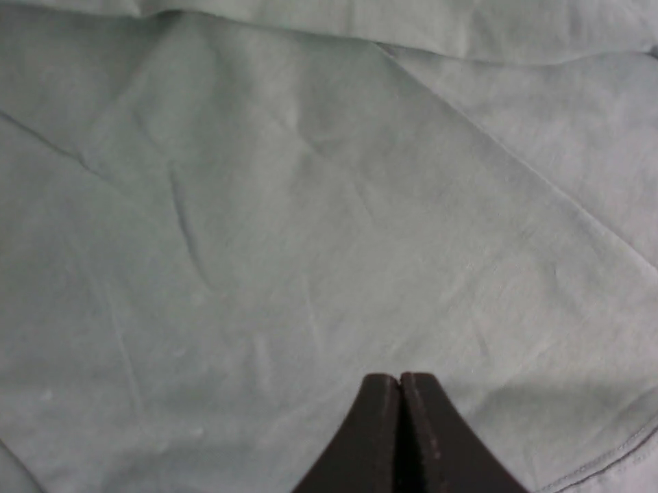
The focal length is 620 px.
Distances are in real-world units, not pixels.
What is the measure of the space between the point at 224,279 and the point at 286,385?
4.5 centimetres

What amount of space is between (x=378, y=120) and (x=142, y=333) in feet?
0.38

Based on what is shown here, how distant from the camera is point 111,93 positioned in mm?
227

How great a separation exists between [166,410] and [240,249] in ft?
0.20

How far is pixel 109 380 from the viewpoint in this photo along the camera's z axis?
222mm

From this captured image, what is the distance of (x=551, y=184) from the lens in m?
0.25

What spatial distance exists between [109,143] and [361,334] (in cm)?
11.3

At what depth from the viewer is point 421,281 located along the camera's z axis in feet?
0.78

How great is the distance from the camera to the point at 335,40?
239 mm

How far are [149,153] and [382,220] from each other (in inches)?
3.43

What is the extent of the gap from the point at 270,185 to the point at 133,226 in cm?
5.0

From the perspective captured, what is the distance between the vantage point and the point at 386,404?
99mm

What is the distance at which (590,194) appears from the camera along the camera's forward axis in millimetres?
252

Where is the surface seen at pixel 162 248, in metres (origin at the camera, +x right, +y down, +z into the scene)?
(-0.059, 0.001, 0.226)

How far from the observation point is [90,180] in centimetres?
22.5

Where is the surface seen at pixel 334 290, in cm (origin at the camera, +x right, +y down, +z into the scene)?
(0.2, 1.7, 23.4)

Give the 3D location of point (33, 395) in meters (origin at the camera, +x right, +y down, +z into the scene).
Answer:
(-0.099, 0.050, 0.219)

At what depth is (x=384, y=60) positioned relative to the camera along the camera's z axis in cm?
24.2
